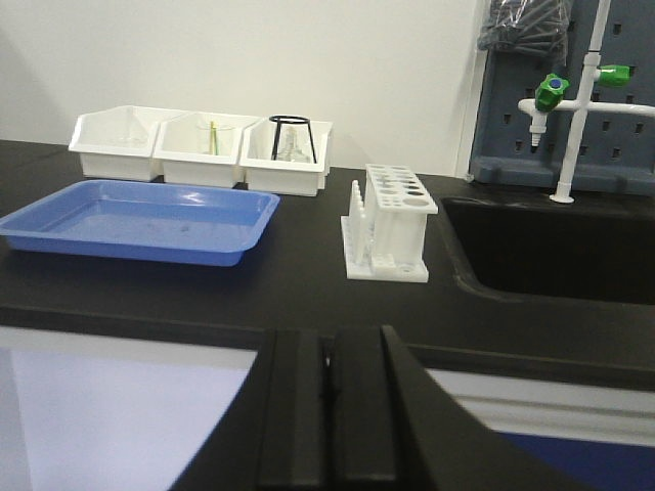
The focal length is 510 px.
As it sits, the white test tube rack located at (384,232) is 9.7 cm tall.
